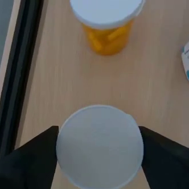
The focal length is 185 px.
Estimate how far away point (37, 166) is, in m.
0.068
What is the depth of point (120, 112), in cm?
8.9
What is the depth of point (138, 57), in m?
0.166
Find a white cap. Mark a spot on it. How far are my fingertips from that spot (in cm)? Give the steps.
Where the fingertips would meet: pixel (100, 136), depth ~ 11.0 cm
White cap: pixel (99, 148), depth ~ 8.8 cm
Ahead = object depth - fingertip depth = 8.8 - 11.0 = -2.2 cm
Right of the fingertips ~ -0.2 cm
Down from the fingertips ~ 0.2 cm
Total distance = sqrt(ahead**2 + right**2 + down**2) = sqrt((-2.2)**2 + (-0.2)**2 + 0.2**2) = 2.2 cm
